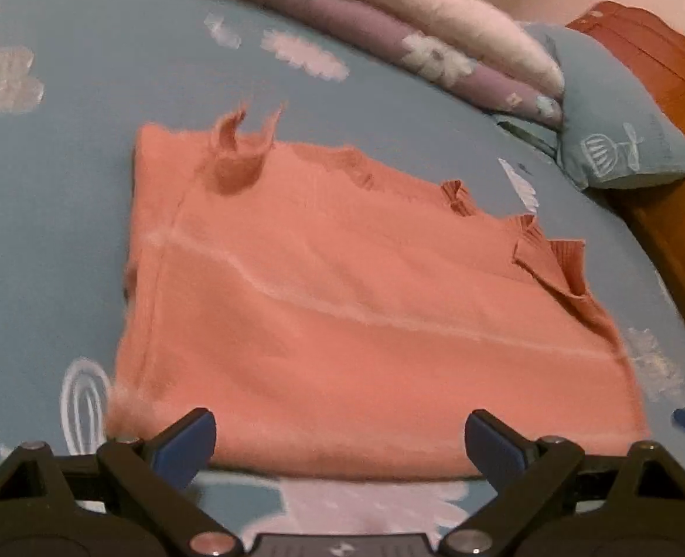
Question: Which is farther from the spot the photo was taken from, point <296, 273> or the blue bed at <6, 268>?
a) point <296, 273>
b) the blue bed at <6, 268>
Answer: a) point <296, 273>

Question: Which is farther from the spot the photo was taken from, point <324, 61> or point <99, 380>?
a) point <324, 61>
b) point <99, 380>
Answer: a) point <324, 61>

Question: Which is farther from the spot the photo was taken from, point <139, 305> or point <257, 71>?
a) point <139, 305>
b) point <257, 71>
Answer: b) point <257, 71>

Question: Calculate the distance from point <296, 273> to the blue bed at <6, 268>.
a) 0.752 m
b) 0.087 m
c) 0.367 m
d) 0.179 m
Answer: d) 0.179 m

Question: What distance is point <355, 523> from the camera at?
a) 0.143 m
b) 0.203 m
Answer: b) 0.203 m

